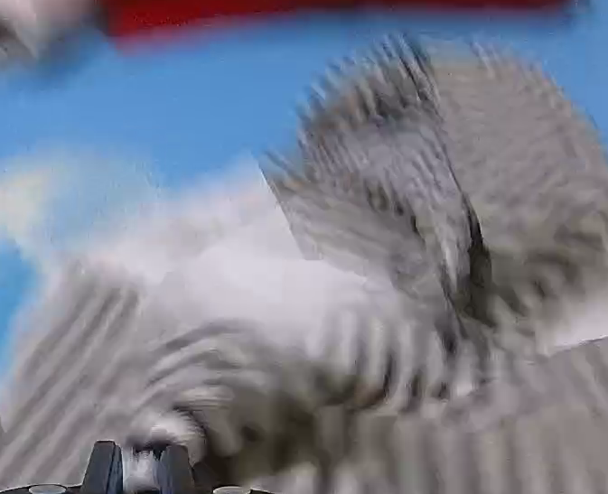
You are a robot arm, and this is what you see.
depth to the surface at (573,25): 24 in
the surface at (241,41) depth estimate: 27 in
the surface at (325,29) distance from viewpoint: 26 in
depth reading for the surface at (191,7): 29 in
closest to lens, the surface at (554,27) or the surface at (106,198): The surface at (106,198)
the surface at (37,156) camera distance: 22 in
